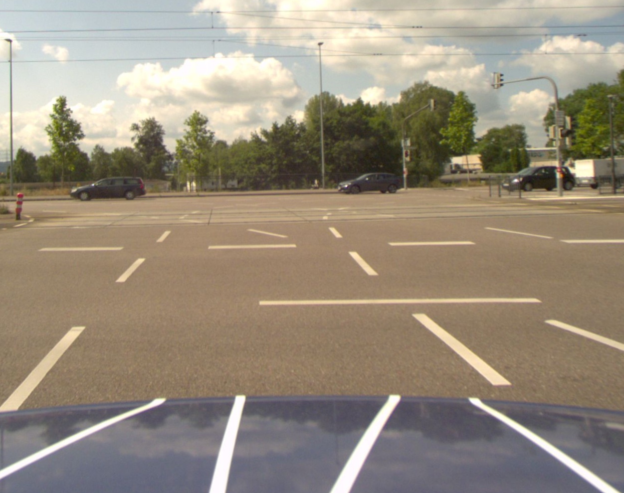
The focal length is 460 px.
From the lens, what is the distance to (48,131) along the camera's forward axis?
33195 millimetres

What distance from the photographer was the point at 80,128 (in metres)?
33.3

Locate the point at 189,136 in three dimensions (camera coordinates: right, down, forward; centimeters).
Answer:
(-1010, -898, 3637)

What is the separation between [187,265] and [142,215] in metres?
9.03

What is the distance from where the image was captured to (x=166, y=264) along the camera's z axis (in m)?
7.44

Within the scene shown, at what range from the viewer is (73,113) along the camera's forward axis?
111ft

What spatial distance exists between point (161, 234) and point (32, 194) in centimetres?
2897

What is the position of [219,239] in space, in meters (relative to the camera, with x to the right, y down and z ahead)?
(-2.00, -0.12, 9.88)

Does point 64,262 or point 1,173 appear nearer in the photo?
point 64,262

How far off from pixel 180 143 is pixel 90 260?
3078cm

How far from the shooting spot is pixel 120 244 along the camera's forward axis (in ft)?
30.1

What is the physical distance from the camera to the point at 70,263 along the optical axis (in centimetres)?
739

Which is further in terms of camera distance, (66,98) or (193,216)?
(66,98)

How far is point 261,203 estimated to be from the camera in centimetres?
1687

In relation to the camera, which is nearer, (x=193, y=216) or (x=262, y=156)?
(x=193, y=216)

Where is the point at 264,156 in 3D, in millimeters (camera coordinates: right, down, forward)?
(-7181, -13759, 69901)

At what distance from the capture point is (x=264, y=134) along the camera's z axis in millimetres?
65083

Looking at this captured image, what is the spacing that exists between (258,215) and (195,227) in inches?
76.7

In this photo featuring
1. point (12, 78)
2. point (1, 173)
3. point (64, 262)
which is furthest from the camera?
point (1, 173)

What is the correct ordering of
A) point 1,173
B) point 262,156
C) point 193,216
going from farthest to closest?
point 262,156 > point 1,173 > point 193,216

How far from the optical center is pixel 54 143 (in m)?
33.4

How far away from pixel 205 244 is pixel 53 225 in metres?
6.00

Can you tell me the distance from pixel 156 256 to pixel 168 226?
163 inches
